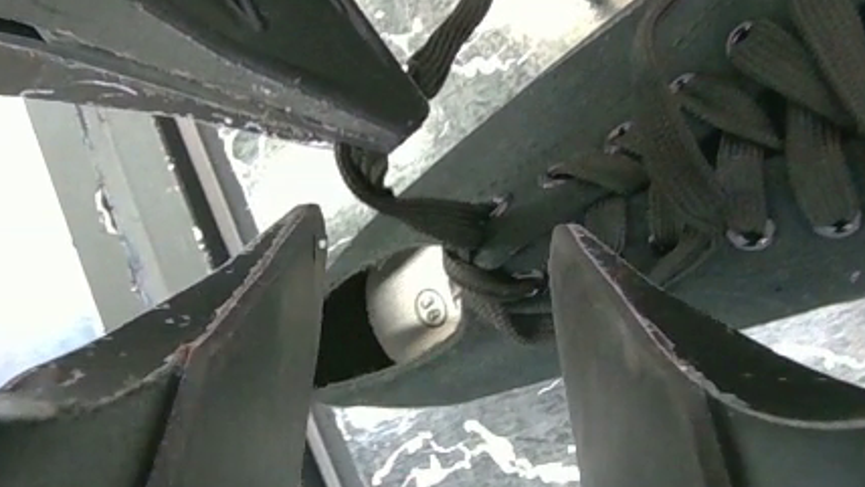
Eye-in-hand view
[request] Ignoring left-right and up-down, how far ahead of the fingers along the gripper's axis is the shoe at pixel (837, 124) (cm)? Answer in a sentence.
[reply] In the gripper's forward direction, the gap from the tips to the shoe at pixel (837, 124) measures 1.4 cm.
[request] Is the shoe at pixel (837, 124) on the left or right of the gripper as seen in the photo? Answer in a sentence.
[reply] Aligning the TCP with the shoe at pixel (837, 124) requires a shift to the right.
